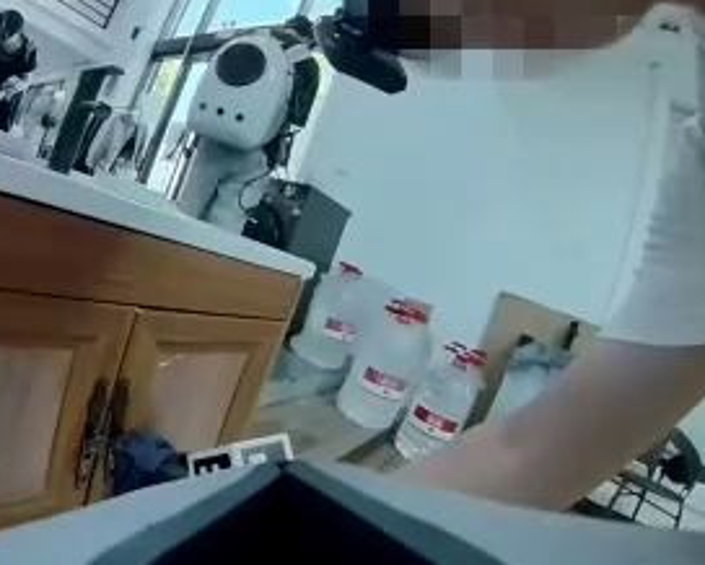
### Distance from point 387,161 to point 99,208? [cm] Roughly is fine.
270cm

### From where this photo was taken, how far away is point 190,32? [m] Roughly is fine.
4.46m

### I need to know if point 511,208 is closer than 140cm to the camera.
no

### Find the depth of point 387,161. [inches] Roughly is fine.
111in

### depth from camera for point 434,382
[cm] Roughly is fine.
174cm

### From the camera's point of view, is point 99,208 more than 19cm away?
yes

